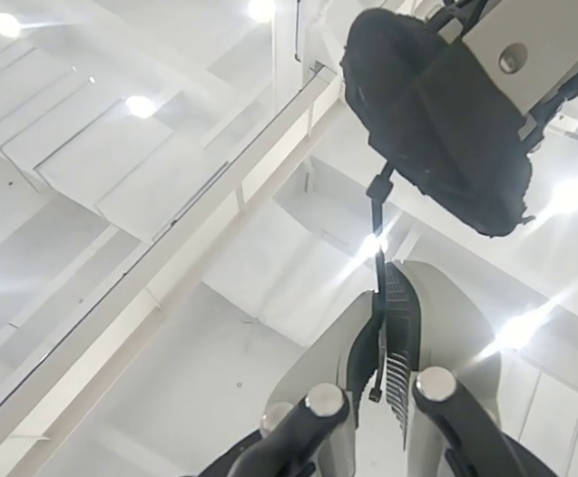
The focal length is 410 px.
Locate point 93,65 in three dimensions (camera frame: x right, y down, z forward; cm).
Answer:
(-193.6, -176.3, 511.6)

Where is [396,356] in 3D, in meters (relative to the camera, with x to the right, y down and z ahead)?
(0.030, 0.033, 0.106)

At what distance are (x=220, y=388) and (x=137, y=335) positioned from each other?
3.535 feet

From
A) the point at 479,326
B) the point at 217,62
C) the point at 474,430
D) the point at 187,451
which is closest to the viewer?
the point at 474,430

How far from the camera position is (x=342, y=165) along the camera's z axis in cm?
586.0

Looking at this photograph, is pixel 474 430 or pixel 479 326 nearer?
pixel 474 430

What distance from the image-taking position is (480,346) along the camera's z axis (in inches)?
3.55

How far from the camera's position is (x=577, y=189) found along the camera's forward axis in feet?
16.881

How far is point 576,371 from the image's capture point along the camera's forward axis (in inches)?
183.31

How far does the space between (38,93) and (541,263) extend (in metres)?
6.075

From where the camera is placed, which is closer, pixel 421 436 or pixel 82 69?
pixel 421 436

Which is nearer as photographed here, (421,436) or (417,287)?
(421,436)

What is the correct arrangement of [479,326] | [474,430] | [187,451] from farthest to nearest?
[187,451]
[479,326]
[474,430]

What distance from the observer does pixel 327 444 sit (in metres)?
0.079

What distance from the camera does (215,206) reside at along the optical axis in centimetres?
460.8

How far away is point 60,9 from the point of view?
4.703 metres

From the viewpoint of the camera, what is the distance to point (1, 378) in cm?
418.5

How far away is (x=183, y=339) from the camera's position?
4.951 meters

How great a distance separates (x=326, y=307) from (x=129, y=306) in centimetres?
224.8

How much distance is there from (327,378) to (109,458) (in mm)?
5236

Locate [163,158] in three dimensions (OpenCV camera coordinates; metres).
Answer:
(-1.251, -0.814, 4.881)

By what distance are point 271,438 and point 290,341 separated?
5180 mm

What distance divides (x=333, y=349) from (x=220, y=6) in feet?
19.609
